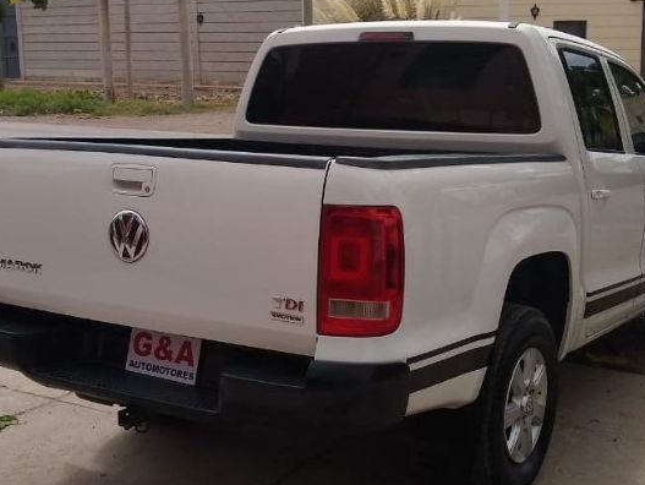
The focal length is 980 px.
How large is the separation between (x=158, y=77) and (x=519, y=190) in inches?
1188

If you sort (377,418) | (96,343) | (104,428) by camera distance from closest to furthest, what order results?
(377,418)
(96,343)
(104,428)

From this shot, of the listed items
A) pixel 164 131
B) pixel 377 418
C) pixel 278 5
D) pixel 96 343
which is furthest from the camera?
pixel 278 5

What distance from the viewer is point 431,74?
4723mm

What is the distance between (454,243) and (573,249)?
1.09 metres

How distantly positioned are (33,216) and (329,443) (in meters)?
1.44

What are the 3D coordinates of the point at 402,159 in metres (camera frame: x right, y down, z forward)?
(0.26, -0.27, 3.17)

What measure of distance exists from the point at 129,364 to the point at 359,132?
1786mm

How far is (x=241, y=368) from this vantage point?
10.6ft

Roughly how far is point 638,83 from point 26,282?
11.8ft

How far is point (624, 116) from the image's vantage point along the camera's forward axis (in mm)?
5086

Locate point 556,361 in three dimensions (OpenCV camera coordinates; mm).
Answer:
(994, 508, 4156)

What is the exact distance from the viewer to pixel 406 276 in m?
3.12

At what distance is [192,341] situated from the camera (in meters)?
3.46

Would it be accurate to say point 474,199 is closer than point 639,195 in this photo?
Yes

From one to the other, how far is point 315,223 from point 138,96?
28.1m

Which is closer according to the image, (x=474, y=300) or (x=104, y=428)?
(x=474, y=300)

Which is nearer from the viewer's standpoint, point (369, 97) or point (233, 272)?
point (233, 272)

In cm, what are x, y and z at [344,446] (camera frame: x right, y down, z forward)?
(10, 94, 451)

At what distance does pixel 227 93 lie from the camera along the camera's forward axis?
29.9 m

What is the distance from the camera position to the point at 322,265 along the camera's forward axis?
3.07 meters

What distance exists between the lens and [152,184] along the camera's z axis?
3389 mm

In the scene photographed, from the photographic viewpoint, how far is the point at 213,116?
78.8 ft
